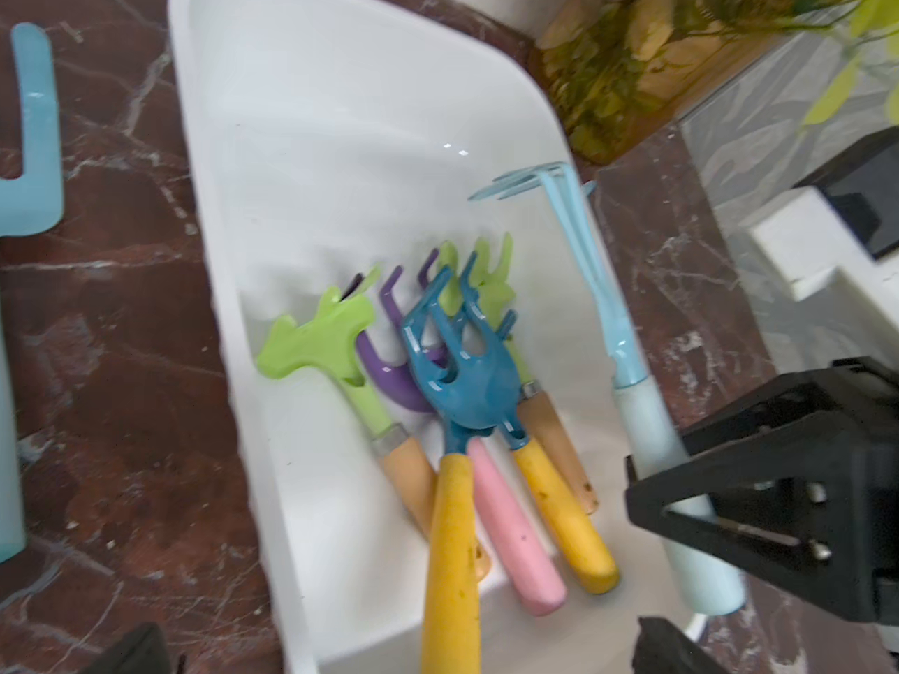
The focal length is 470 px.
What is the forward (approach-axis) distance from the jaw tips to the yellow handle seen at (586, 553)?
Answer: 14.8 centimeters.
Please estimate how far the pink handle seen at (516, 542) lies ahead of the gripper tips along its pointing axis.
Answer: 13.5 centimeters.
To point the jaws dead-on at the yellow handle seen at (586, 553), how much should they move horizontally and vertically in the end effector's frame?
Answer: 11.4 centimeters right and 13.0 centimeters down.
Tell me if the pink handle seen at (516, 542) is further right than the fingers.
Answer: Yes.
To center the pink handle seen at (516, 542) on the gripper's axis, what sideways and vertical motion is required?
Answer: 6.6 centimeters right and 10.8 centimeters down.
